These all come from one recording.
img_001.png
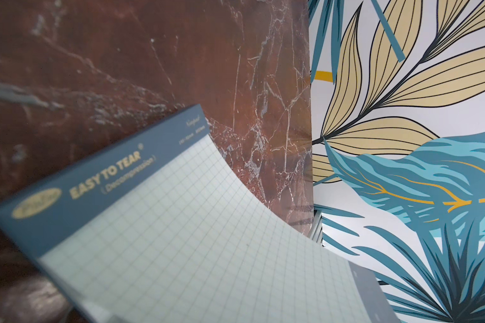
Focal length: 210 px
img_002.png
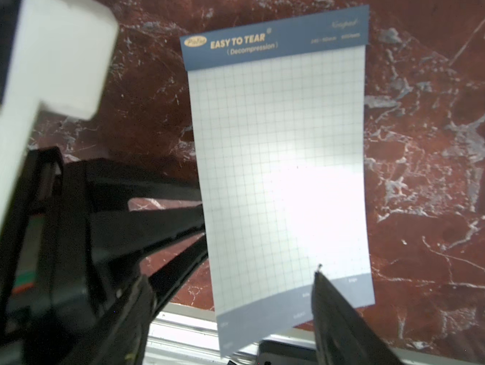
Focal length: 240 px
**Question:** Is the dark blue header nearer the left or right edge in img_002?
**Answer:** Right.

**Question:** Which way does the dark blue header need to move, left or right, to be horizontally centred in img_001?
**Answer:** Right.

